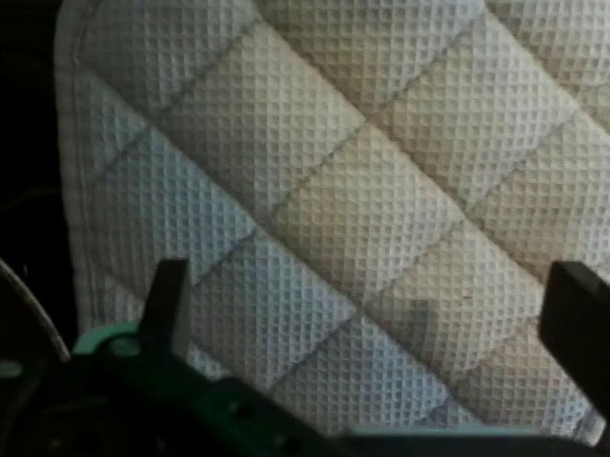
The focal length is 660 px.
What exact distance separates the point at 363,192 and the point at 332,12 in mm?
61

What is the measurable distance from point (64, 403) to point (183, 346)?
0.03 m

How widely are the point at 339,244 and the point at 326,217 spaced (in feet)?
0.04

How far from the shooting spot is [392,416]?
0.848 ft

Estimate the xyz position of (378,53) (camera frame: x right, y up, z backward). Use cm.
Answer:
(2.3, 5.6, -21.2)

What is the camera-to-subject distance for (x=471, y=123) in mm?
226

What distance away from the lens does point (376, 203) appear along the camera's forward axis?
0.23 m

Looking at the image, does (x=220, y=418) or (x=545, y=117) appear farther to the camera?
(x=545, y=117)

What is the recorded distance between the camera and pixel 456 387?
0.26m

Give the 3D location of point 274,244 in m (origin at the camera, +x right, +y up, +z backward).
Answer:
(-0.011, -0.006, -0.232)

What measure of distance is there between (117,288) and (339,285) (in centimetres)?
7.9

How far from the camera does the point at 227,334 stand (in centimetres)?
23.8

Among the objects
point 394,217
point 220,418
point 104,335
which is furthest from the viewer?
point 394,217

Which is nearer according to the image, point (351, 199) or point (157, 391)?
point (157, 391)

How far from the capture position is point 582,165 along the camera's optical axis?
23.5cm

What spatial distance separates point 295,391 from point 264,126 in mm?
101

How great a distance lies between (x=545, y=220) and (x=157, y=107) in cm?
14.1

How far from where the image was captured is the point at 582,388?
5.85 inches

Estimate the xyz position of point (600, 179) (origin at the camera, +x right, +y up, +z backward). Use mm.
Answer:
(100, 17, -237)

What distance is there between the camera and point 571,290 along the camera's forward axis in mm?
153

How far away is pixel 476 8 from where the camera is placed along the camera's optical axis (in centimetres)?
21.2

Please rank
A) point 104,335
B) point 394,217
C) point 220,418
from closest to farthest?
point 220,418 → point 104,335 → point 394,217

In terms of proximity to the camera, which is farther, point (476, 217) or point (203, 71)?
point (476, 217)
